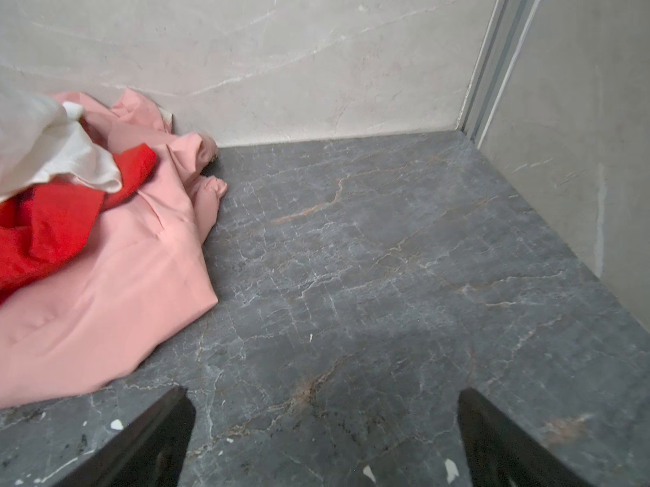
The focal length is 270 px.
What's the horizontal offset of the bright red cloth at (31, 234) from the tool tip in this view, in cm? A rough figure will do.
left by 22 cm
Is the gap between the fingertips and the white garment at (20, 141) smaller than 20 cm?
no
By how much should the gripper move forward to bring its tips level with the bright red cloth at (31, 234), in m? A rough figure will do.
0.13 m
